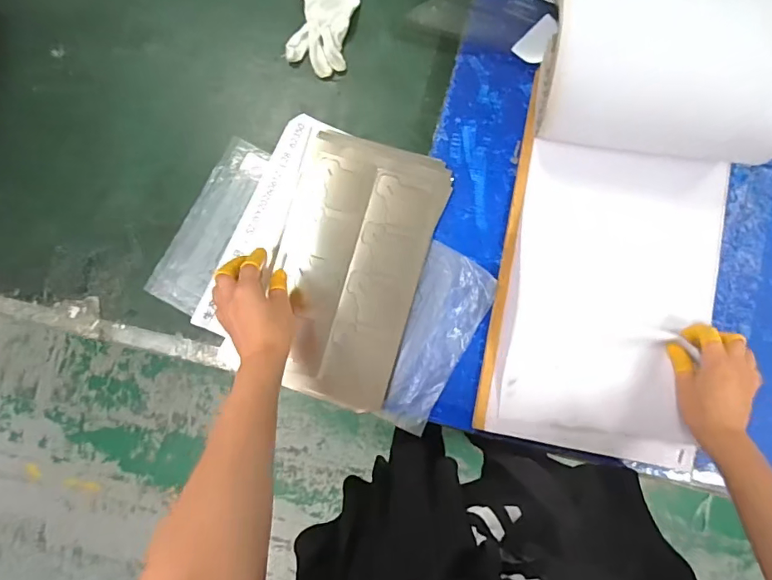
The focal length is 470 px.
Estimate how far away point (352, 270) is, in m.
0.57
